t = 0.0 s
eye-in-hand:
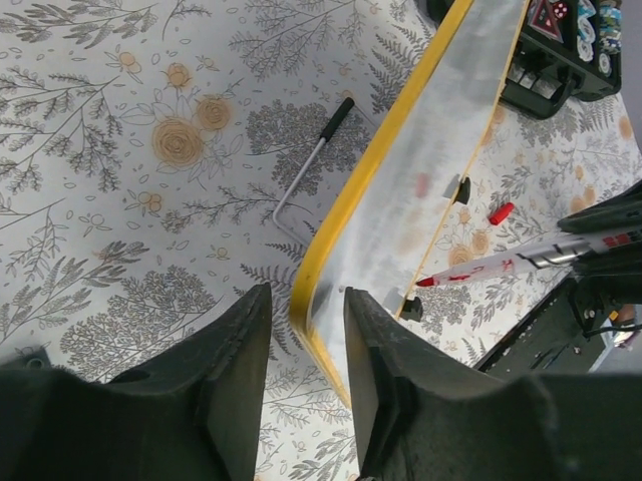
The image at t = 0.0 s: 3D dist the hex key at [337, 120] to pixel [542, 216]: 33.3 centimeters
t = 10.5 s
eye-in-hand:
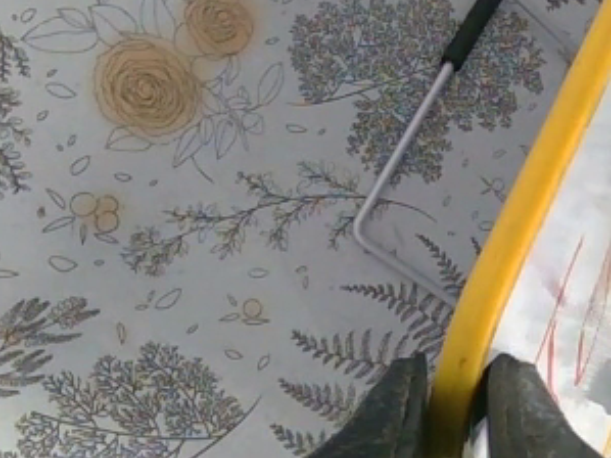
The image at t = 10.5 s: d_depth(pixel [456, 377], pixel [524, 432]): 2.7 centimeters
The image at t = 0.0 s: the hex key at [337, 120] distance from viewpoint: 41.4 centimeters
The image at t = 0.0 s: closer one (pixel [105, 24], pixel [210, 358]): Pixel [210, 358]
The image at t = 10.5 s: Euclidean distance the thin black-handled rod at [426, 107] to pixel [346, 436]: 30.7 centimeters
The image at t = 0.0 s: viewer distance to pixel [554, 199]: 59.4 centimeters
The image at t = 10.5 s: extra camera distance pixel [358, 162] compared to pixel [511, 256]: 25.2 centimeters
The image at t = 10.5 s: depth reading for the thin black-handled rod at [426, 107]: 39.6 centimeters
